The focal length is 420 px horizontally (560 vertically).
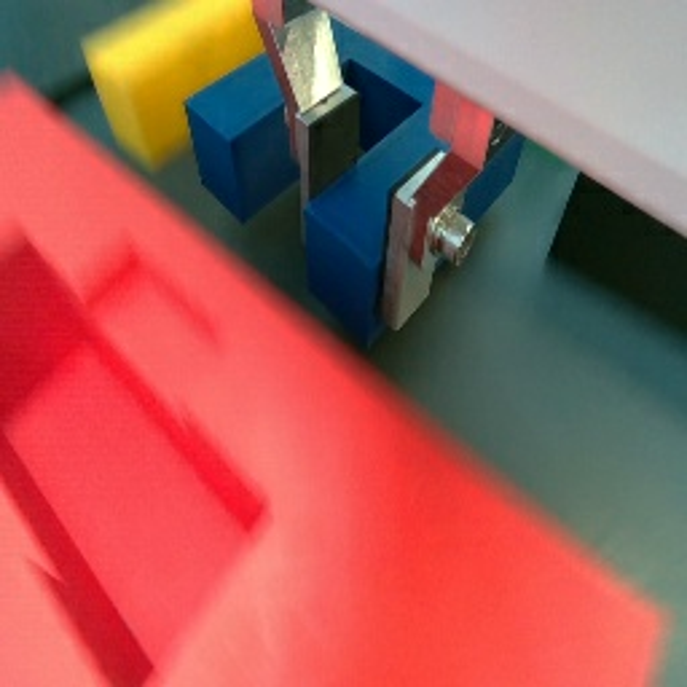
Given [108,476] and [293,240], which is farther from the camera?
[293,240]

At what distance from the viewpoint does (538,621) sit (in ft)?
0.23

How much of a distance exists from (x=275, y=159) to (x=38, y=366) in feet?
0.37

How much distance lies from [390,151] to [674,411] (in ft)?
0.41

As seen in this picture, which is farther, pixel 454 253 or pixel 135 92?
pixel 135 92

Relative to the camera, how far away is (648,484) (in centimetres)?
13.8

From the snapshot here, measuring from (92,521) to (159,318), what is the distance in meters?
0.06

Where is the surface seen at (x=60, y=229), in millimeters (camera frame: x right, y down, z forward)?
(-80, -25, 121)

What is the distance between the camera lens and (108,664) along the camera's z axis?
0.08 m

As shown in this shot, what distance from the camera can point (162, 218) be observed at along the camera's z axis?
0.399 feet

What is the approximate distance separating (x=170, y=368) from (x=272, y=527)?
0.05 metres

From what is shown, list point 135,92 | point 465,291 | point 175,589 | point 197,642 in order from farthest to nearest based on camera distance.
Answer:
1. point 135,92
2. point 465,291
3. point 175,589
4. point 197,642

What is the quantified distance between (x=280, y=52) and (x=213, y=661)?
125 millimetres

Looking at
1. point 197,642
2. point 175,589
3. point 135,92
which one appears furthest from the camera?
point 135,92

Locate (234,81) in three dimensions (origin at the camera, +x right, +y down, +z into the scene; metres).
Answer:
(-0.046, -0.091, 0.191)

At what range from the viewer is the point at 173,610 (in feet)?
0.38

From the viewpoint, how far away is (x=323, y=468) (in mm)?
85

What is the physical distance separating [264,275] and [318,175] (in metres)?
0.05

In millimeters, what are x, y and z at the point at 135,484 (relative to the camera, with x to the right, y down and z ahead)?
(-64, 33, 134)

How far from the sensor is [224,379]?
0.314 feet

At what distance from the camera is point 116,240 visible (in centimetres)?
11.8

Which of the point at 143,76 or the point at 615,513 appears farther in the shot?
the point at 143,76

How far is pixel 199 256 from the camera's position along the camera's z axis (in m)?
0.11
